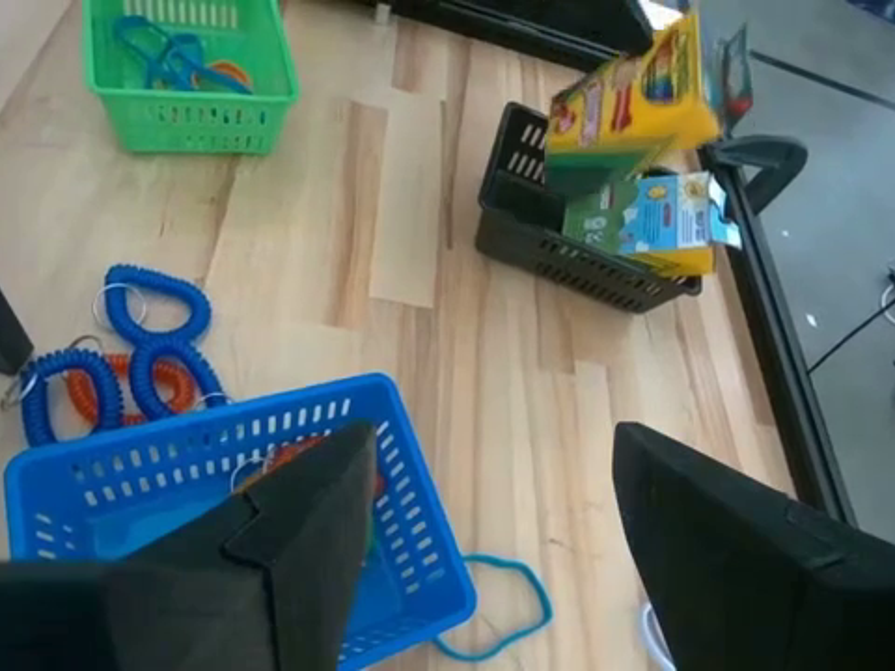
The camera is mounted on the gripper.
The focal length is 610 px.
Q1. The yellow-green crayon box at (634, 112) — real length?
1) 17 centimetres
2) 28 centimetres
3) 10 centimetres
4) 47 centimetres
A1. 3

Q2. How far is it from the green box at (191, 122) over to the yellow-green crayon box at (634, 112)?
1) 48 centimetres
2) 26 centimetres
A2. 2

Q3. Please tell me the depth of the yellow-green crayon box at (634, 112) as seen from the camera.
1) 21 centimetres
2) 32 centimetres
A3. 2

